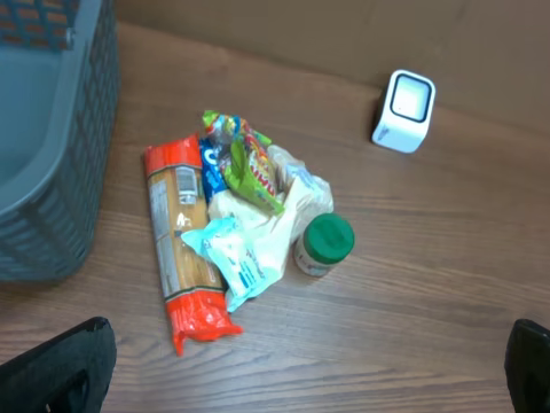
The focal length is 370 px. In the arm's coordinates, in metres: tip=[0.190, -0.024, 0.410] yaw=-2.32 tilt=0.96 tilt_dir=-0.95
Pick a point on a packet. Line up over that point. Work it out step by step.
Packet: at (191, 277)
Going straight down, the gripper lands at: (208, 385)
Gap right in the picture ≈ -0.037 m
Gap up in the picture ≈ 0.119 m
Picture right, in the arm's axes = (cos(yaw), sin(yaw)) = (cos(-2.32), sin(-2.32)) = (-0.681, -0.732)
Picture up, in the arm's axes = (-sin(yaw), cos(yaw)) = (0.732, -0.681)
Move = gap right × picture right + gap up × picture up = -0.037 × (-0.681, -0.732) + 0.119 × (0.732, -0.681) = (0.112, -0.054) m
Target = tip + move = (0.190, -0.024) + (0.112, -0.054) = (0.302, -0.078) m
Distance to move = √(0.112² + (-0.054)²) = 0.124 m
Lined up before the move (within 0.02 m)? 0.124 ≥ 0.02, so no
